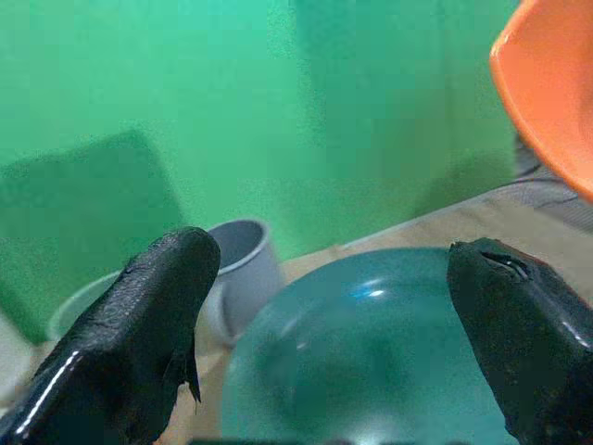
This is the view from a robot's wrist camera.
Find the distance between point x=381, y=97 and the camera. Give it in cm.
39.2 centimeters

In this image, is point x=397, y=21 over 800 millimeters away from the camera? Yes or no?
no

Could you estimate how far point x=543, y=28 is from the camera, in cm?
20.4 centimeters

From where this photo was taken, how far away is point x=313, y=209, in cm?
42.6 centimeters

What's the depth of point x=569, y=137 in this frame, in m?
0.192 meters

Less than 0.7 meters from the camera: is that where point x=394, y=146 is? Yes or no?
yes

